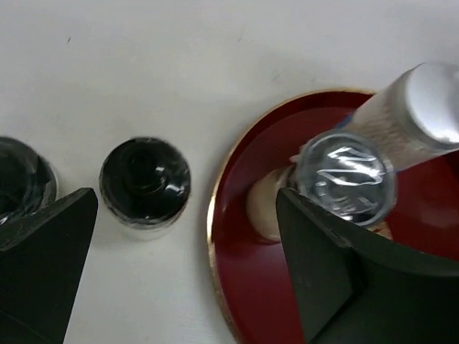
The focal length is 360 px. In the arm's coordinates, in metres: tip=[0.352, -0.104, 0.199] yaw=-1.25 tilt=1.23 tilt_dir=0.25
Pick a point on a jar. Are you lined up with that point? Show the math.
Jar: pixel (343, 174)
Spot straight below the gripper: (166, 226)
Gap right in the image: about 0.101 m
Gap up in the image: about 0.026 m
Image right, in the arm's axes = (cos(yaw), sin(yaw)) = (cos(-1.25), sin(-1.25)) = (0.315, -0.949)
Image up, in the arm's axes = (-sin(yaw), cos(yaw)) = (0.949, 0.315)
Move = gap right * image right + gap up * image up = 0.101 * (0.315, -0.949) + 0.026 * (0.949, 0.315) = (0.056, -0.088) m
Goal = tip + move = (0.352, -0.104) + (0.056, -0.088) = (0.408, -0.192) m
Distance to move = sqrt(0.056^2 + (-0.088)^2) = 0.104 m
Lined up (within 0.02 m)? 0.104 >= 0.02, so no
